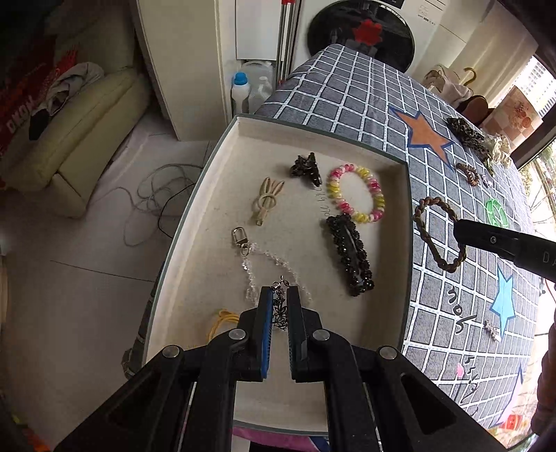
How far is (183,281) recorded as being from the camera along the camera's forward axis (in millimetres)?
190

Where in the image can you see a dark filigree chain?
[280,312]

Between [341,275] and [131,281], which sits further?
[131,281]

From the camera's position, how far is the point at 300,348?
0.233 feet

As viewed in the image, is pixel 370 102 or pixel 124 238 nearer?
pixel 370 102

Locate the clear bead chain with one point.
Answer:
(247,270)

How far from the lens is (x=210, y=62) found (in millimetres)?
535

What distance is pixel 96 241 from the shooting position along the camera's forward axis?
2.355ft

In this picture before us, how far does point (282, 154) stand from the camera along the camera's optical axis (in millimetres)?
243

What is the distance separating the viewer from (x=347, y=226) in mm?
212

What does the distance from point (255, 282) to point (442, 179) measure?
1.081 ft

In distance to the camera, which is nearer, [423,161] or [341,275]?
[341,275]

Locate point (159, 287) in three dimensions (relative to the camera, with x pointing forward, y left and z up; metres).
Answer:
(0.155, 0.101, -0.041)

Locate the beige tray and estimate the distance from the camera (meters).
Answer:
[221, 146], 0.210 meters

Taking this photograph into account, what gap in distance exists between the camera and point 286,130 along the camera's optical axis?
227 mm

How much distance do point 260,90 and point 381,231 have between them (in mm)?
907

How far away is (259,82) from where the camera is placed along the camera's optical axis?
0.81 metres

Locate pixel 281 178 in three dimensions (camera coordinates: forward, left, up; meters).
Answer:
(0.232, -0.001, 0.065)

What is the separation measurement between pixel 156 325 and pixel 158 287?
0.117 feet

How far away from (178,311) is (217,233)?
8.7cm
